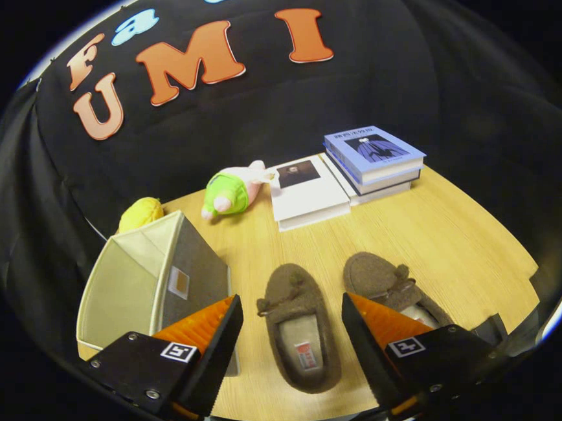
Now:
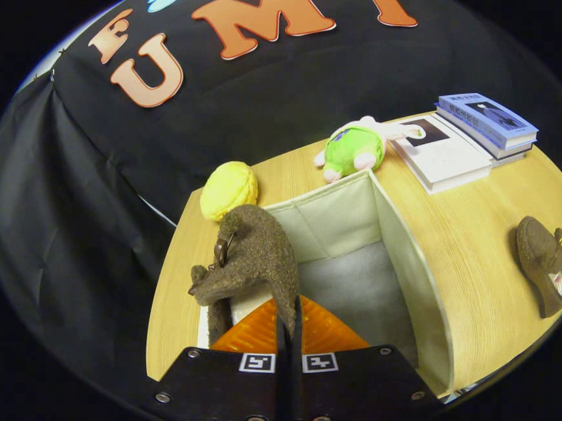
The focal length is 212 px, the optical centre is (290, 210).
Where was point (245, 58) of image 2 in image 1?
[169, 105]
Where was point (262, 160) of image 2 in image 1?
[179, 196]
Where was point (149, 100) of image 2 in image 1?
[98, 133]
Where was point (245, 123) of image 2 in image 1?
[166, 163]
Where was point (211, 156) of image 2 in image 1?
[144, 187]
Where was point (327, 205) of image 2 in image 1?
[158, 235]
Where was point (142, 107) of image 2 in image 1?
[93, 138]
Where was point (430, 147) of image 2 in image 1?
[295, 188]
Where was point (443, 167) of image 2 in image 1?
[295, 206]
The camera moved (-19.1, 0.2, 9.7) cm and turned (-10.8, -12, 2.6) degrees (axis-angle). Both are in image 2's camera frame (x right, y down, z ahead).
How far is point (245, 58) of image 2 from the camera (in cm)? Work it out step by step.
In image 1: (169, 105)
Lens distortion: too large to triangulate
Estimated depth ≈ 45.5 cm
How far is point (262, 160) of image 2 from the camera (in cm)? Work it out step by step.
In image 1: (179, 196)
Lens distortion: too large to triangulate
Estimated depth ≈ 75.2 cm
